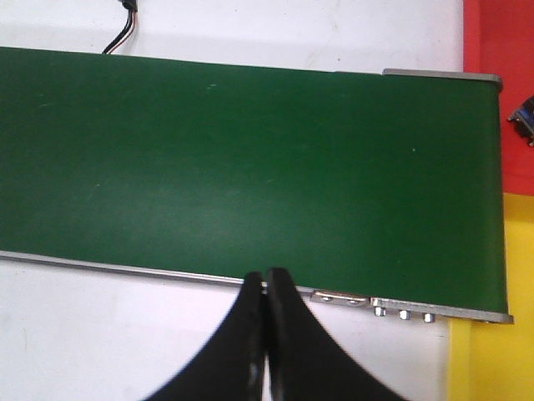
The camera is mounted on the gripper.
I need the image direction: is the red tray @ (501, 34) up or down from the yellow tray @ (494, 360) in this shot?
up
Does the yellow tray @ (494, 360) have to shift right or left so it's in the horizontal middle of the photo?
left
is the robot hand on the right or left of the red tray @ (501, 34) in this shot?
left
